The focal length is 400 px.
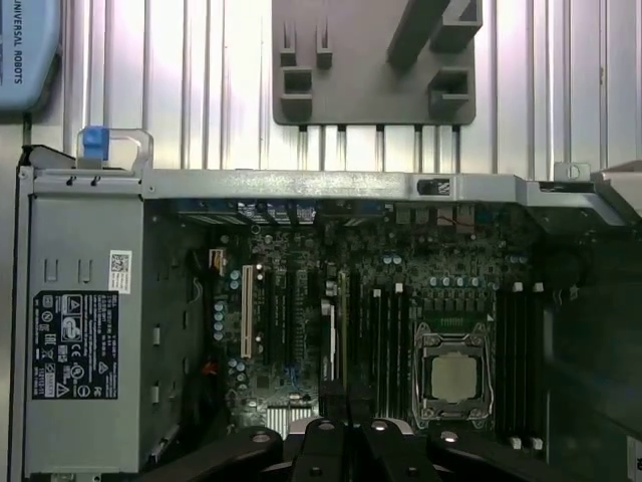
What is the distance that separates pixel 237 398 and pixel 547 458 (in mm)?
306

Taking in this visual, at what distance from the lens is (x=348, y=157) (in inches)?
16.01

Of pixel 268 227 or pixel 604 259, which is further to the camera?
pixel 268 227

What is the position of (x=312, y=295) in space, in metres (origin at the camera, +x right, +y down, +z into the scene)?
(-0.007, 0.047, 0.383)

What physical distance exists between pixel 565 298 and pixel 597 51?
271 mm

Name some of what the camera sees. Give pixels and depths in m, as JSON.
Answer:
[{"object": "socket", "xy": [453, 377], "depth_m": 0.378}]

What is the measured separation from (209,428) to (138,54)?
365 millimetres

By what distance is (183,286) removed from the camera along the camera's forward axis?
0.313 metres

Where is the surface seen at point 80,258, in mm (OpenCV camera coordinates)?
(-141, 7, 233)

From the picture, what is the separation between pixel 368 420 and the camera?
0.417ft

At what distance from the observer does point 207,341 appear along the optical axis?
37.3 centimetres

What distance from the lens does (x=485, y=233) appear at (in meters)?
0.390

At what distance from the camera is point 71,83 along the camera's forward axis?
0.400 metres

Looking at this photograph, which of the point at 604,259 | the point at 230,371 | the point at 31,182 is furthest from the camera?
the point at 230,371

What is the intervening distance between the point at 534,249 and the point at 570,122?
146mm

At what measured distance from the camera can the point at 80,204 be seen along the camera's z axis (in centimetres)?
23.3

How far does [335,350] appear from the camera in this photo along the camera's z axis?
37.9cm

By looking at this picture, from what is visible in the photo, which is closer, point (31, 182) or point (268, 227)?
point (31, 182)
